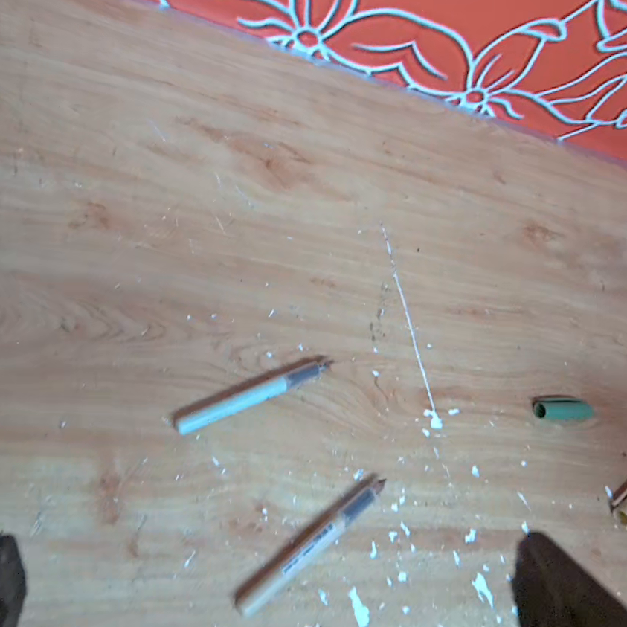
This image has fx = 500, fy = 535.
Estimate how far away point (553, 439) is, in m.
0.43
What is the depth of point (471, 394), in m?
0.42
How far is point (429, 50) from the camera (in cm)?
58.5
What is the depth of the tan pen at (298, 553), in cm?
31.4
